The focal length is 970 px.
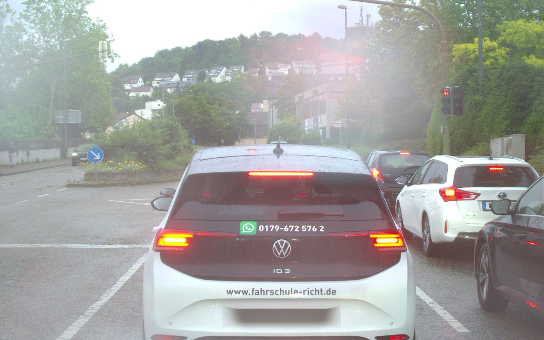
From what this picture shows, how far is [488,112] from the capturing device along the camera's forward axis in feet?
103

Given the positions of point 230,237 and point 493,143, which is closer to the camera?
point 230,237

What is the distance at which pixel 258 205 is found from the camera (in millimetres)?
5783

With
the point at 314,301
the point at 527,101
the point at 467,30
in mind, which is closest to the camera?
the point at 314,301

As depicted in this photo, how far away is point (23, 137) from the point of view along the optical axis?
6469 cm

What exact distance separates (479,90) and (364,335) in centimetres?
2802

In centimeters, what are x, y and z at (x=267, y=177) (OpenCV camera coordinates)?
(-2, 7, 588)

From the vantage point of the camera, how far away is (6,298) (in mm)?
9971

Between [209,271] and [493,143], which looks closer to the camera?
[209,271]

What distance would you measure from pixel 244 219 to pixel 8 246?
32.8 feet

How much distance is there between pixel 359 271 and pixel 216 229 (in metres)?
0.90

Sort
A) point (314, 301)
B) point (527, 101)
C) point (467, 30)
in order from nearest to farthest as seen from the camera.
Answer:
point (314, 301) < point (527, 101) < point (467, 30)

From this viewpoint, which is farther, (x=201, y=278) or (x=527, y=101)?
(x=527, y=101)

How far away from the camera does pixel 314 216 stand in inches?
227

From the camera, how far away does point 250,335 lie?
5699mm

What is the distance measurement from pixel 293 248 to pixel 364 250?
0.42 m

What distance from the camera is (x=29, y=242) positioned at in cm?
1544

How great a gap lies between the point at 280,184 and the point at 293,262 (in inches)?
18.2

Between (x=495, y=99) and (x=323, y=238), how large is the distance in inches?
1048

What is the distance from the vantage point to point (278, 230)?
5.74 m

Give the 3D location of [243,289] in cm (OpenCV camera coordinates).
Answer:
(-16, 73, 577)

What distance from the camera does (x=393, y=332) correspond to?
5820 millimetres

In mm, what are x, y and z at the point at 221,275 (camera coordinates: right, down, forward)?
(-287, 637, 5718)
